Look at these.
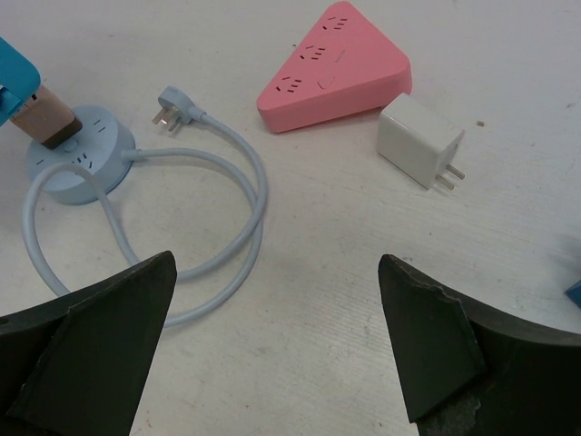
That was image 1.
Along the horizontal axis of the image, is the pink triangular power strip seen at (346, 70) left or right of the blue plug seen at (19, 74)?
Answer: right
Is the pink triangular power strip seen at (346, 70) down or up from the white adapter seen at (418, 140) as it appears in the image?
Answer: up
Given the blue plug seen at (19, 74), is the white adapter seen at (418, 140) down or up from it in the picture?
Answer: down
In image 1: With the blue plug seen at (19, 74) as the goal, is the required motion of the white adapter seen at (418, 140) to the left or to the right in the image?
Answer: left
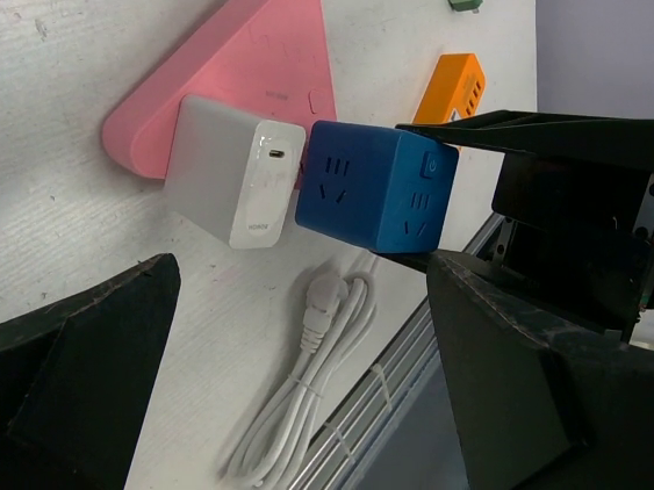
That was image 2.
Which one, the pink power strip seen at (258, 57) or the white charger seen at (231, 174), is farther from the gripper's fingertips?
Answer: pink power strip
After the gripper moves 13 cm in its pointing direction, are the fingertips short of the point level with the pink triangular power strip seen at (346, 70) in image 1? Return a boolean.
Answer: True
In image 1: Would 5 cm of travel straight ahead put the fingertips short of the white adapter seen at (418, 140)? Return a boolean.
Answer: True
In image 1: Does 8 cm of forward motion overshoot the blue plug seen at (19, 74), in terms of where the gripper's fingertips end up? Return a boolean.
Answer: False
